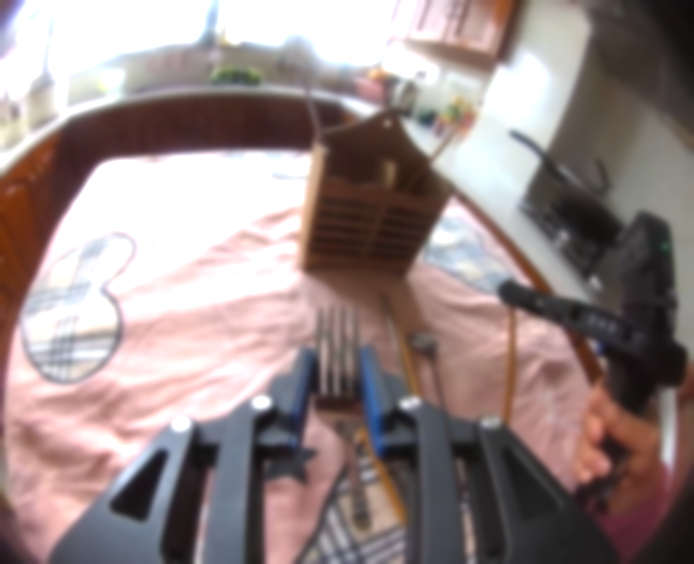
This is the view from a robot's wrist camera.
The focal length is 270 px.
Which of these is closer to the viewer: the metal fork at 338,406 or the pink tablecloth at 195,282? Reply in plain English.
Between the pink tablecloth at 195,282 and the metal fork at 338,406, the nearer to the camera turns out to be the metal fork.
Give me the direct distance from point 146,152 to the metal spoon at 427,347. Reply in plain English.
The actual distance between point 146,152 and the metal spoon at 427,347 is close to 1.414 meters.
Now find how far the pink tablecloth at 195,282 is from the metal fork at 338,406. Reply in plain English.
The direct distance between the metal fork at 338,406 and the pink tablecloth at 195,282 works out to 0.210 meters.
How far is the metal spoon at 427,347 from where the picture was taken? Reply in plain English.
The metal spoon at 427,347 sits 0.268 meters from the camera.
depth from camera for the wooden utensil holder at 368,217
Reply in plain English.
From the lens, the wooden utensil holder at 368,217 is about 0.269 meters away.
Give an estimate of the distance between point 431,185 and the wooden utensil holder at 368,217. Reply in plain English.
Taking depth into account, point 431,185 and the wooden utensil holder at 368,217 are 0.091 meters apart.
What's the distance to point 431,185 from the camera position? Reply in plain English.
The estimated depth of point 431,185 from the camera is 0.282 meters.
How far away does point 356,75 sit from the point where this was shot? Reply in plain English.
Measured from the camera, point 356,75 is 1.377 meters away.
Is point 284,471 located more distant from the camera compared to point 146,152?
no
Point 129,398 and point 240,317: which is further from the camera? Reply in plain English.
Seen from the camera, of point 129,398 and point 240,317 the further one is point 240,317.
